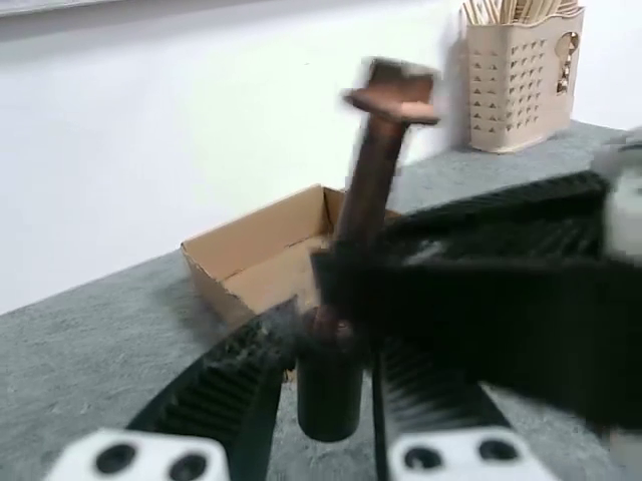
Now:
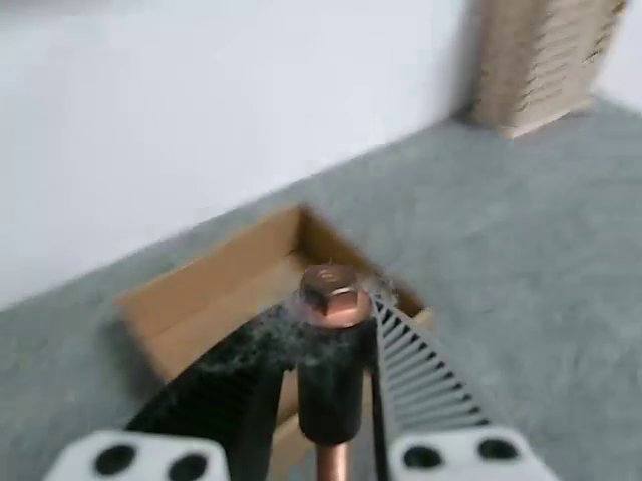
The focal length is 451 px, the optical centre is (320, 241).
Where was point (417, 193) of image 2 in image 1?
[425, 193]
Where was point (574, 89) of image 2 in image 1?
[550, 117]
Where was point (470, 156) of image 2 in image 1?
[469, 169]
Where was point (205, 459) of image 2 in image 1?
on the gripper
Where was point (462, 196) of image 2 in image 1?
[465, 191]
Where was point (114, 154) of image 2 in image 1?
[176, 155]
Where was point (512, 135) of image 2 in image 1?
[504, 154]
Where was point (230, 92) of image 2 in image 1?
[265, 111]
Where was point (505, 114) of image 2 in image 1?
[493, 138]
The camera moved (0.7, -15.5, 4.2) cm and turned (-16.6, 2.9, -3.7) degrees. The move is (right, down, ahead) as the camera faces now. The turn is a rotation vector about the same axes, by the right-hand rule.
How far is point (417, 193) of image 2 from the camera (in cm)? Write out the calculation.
In image 1: (425, 193)
Lens distortion: small
With the camera's turn undone = (425, 193) rotated by (16.6, -2.9, 3.7) degrees = (415, 61)
Shift in y = 61 - 193 = -132 px
Pixels from centre = 61 - 241 = -180 px
Depth = (focal length × move down - pixels from centre × move ahead) / shift = (451 × (-15.5) - (-180) × 4.2) / (-132) = (-6990.5 - (-756)) / (-132) = -6234.5 / (-132) = 47.2 cm
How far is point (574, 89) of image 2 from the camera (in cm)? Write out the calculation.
In image 1: (550, 117)
Lens distortion: small
With the camera's turn undone = (550, 117) rotated by (16.6, -2.9, 3.7) degrees = (562, -18)
Shift in y = -18 - 89 = -107 px
Pixels from centre = -18 - 241 = -259 px
Depth = (focal length × move down - pixels from centre × move ahead) / shift = (451 × (-15.5) - (-259) × 4.2) / (-107) = (-6990.5 - (-1087.8)) / (-107) = -5902.7 / (-107) = 55.2 cm
